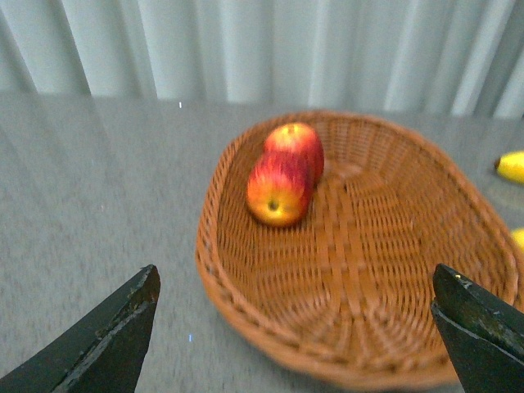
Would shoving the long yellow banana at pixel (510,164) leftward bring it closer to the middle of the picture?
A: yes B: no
A

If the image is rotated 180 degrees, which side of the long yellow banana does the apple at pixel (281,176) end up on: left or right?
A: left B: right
B

